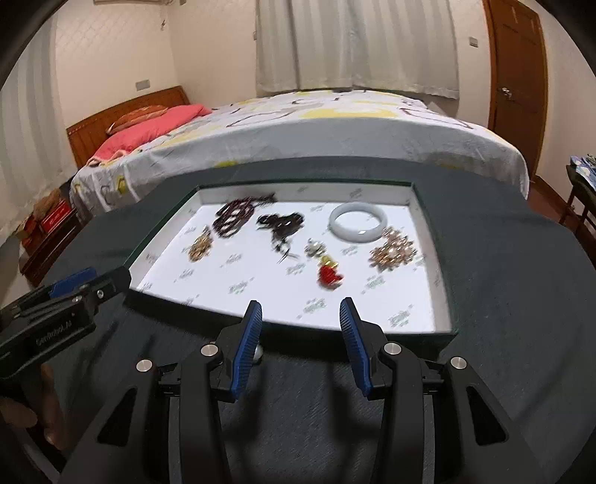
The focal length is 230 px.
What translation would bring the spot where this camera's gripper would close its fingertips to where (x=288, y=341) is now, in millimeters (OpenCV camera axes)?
(-10, 31, 30)

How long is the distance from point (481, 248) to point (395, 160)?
30.9cm

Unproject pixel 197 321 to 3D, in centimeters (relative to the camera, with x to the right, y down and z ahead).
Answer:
(-9.1, 6.3, 17.9)

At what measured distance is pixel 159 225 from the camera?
0.879 ft

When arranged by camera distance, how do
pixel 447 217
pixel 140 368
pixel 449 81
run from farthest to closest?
pixel 449 81 → pixel 447 217 → pixel 140 368

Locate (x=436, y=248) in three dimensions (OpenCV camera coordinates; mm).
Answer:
(122, -1, 181)

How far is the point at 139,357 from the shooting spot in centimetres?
15.9

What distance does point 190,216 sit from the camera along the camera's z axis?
1.066ft

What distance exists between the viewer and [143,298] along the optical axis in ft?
0.602

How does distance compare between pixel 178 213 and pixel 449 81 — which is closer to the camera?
pixel 178 213

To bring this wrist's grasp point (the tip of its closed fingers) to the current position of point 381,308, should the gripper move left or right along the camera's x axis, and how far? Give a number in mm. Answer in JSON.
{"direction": "right", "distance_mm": 66}

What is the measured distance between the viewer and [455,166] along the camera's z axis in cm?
42.7

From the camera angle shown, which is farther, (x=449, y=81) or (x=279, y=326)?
(x=449, y=81)

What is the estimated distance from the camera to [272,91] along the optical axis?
154.5 cm

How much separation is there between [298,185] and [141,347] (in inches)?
10.73

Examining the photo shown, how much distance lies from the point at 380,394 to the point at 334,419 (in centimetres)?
8.5

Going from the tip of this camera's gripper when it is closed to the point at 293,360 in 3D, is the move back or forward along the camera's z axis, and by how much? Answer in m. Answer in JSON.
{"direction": "forward", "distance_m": 0.026}

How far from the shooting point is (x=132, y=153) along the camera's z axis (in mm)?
782

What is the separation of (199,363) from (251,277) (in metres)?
0.155

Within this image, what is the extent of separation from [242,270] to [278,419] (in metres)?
0.148

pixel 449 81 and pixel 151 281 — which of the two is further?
pixel 449 81

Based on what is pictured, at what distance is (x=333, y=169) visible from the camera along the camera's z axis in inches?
16.99

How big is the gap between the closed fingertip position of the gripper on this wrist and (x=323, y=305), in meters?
0.062

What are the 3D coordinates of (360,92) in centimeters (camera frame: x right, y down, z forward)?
(43.3, -115.9, 135.1)

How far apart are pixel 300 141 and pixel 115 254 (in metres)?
0.459

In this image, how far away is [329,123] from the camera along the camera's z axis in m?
0.467

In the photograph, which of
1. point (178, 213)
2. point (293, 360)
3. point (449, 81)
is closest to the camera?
point (293, 360)
